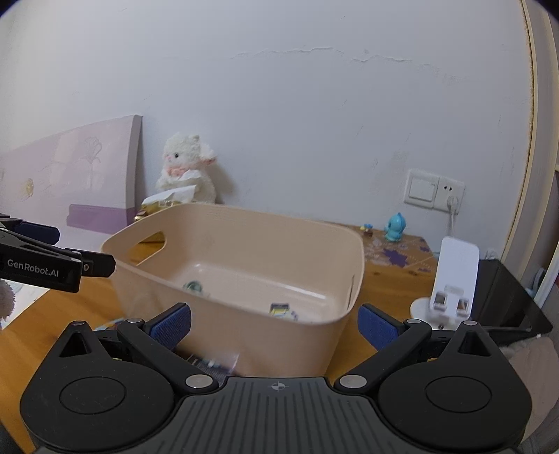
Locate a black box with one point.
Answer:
(506, 300)

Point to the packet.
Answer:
(281, 309)

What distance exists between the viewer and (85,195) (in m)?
0.713

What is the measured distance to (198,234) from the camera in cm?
42.0

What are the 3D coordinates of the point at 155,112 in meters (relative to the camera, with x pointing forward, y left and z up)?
(0.642, 0.360, 0.395)

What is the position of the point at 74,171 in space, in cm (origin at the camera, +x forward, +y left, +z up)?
(70.3, 73.0, 26.8)

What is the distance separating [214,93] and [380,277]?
0.598 m

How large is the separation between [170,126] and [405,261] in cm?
70.7

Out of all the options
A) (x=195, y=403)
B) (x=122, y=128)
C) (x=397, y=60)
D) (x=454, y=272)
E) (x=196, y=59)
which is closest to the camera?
(x=195, y=403)

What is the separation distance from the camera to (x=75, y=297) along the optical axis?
1.092ft

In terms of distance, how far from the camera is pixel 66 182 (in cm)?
72.4

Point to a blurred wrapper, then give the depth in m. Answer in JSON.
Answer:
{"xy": [213, 363], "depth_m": 0.243}

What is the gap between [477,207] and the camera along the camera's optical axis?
55.7 centimetres

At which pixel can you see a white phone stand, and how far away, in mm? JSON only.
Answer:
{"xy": [454, 279], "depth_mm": 298}

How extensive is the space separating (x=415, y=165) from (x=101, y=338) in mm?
677

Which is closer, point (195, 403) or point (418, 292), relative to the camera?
point (195, 403)

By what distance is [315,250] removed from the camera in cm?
36.7

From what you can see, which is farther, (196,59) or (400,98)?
(196,59)

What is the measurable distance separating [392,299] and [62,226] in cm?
113.9

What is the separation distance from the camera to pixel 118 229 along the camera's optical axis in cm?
71.2

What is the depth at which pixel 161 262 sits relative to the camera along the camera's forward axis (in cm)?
37.9
